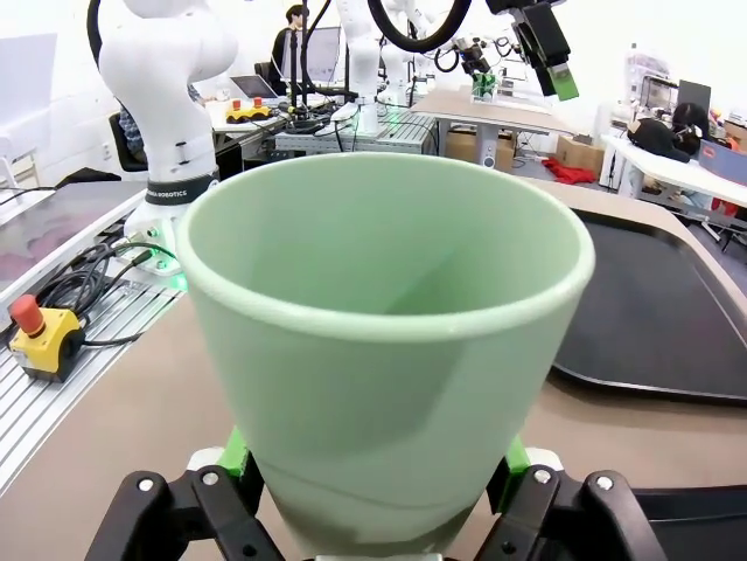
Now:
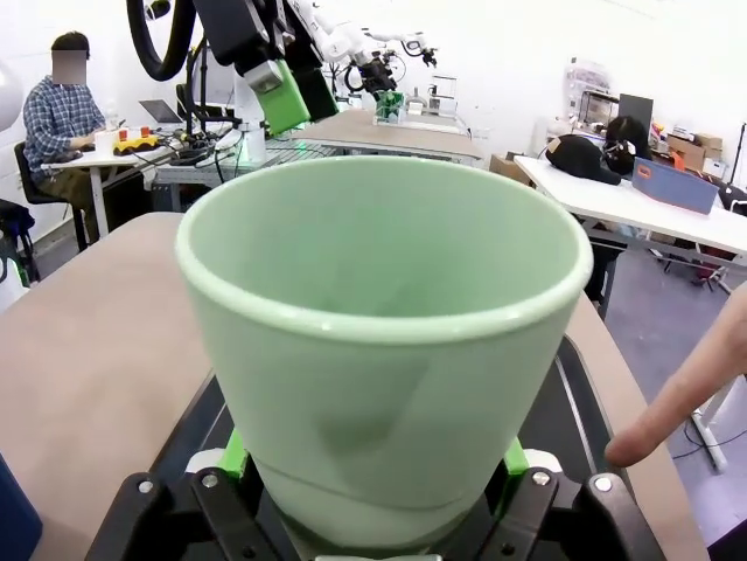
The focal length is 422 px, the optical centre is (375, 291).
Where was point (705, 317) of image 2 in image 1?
out of view
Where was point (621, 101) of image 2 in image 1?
[680, 86]
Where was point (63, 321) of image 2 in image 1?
hidden
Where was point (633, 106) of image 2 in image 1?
[692, 93]
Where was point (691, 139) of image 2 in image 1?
[745, 126]
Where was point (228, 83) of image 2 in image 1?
[325, 62]
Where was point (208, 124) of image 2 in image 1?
[309, 99]
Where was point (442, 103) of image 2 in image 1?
[516, 84]
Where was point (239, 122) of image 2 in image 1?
[356, 96]
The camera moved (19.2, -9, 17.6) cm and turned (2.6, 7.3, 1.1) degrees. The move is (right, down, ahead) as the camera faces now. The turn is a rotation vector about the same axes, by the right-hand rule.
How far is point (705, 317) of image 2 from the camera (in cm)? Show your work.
Match in image 1: out of view, so can't triangulate
Depth by eye ≈ 224.4 cm
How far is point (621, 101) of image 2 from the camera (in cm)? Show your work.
Match in image 1: (680, 86)
Lens distortion: too large to triangulate
Depth by eye ≈ 303.2 cm
